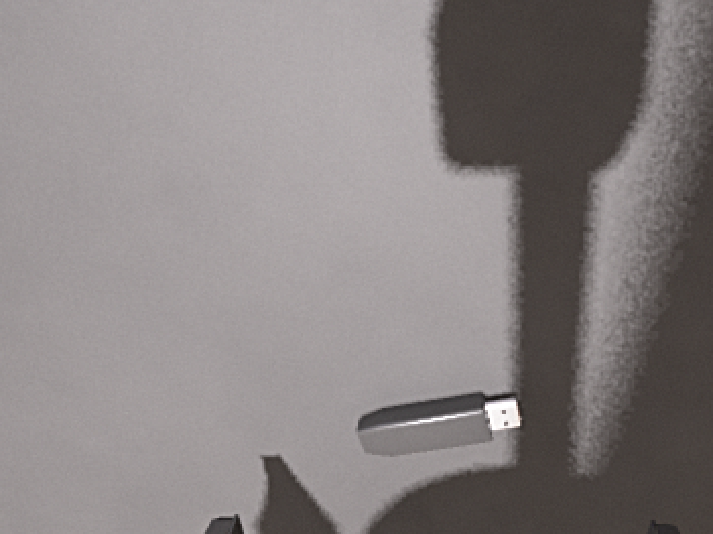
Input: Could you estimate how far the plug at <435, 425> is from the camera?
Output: The plug at <435, 425> sits about 12.3 cm away.
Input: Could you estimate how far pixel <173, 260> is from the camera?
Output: Pixel <173, 260> sits about 11.9 cm away.
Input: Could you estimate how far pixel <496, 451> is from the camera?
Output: Pixel <496, 451> sits about 13.4 cm away.
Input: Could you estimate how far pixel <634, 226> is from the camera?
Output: Pixel <634, 226> sits about 10.2 cm away.
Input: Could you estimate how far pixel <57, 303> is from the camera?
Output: Pixel <57, 303> sits about 12.8 cm away.
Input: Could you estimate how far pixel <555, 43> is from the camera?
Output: Pixel <555, 43> sits about 9.1 cm away.
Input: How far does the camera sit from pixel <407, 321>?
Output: 11.9 cm or so.
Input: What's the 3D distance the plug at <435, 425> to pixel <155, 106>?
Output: 7.9 cm
